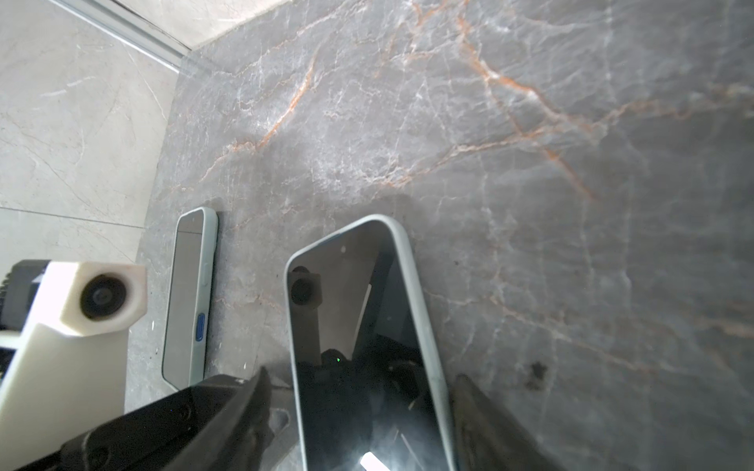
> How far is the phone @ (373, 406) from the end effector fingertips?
1.7 centimeters
